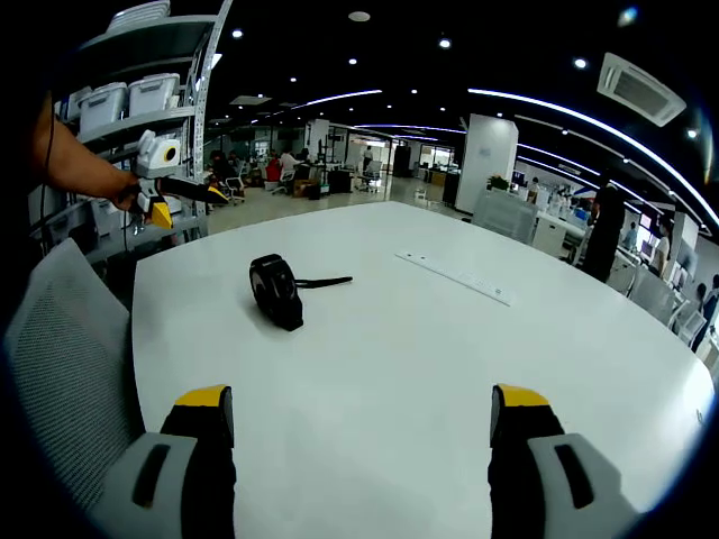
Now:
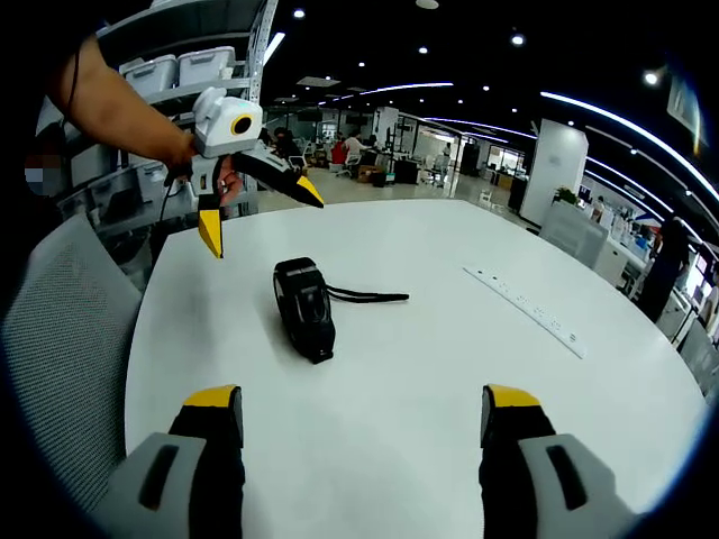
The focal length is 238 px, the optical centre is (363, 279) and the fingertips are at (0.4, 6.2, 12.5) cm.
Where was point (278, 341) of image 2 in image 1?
[258, 322]
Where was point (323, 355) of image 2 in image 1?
[297, 322]
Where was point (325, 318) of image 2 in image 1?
[293, 295]
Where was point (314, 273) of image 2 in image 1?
[282, 262]
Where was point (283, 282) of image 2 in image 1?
[260, 272]
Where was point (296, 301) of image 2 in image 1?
[272, 282]
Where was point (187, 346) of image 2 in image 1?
[183, 339]
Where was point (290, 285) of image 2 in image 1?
[266, 273]
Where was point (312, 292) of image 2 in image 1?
[284, 273]
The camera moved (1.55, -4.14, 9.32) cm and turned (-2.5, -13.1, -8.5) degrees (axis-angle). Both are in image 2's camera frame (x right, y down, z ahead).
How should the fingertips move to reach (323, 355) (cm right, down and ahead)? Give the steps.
Same point in image 1: (297, 322)
Lens distortion: small
Corrected for the turn = (297, 322) rotated by (2.5, 13.1, 8.5) degrees = (349, 304)
Shift in y = 304 - 355 = -51 px
Pixels from centre = 304 - 279 = 25 px
Depth = (focal length * move down - pixels from centre * move ahead) / shift = (238 * (-4.14) - 25 * 9.32) / (-51) = (-985.32 - 233) / (-51) = -1218.32 / (-51) = 23.9 cm
Right of the camera ≈ -4.2 cm
Down from the camera ≈ 8.1 cm
Offset = (right, down, depth) - fingertips = (-4.2, 8.1, 23.9) - (0.4, 6.2, 12.5) = (-4.6, 1.9, 11.4) cm
Would the fingertips close on that exact spot? no
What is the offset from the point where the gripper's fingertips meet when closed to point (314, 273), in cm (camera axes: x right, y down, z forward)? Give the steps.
Same point in image 1: (282, 262)
Lens distortion: too large to triangulate
Estimated depth ≈ 22.7 cm
Right of the camera = (x - centre x) * depth / focal length = (314 - 363) * 22.7 / 238 = -4.7 cm
Down from the camera = (y - centre y) * depth / focal length = (273 - 279) * 22.7 / 238 = -0.6 cm
Offset = (right, down, depth) - fingertips = (-4.7, -0.6, 22.7) - (0.4, 6.2, 12.5) = (-5.1, -6.8, 10.2) cm
Would the fingertips close on that exact spot? no
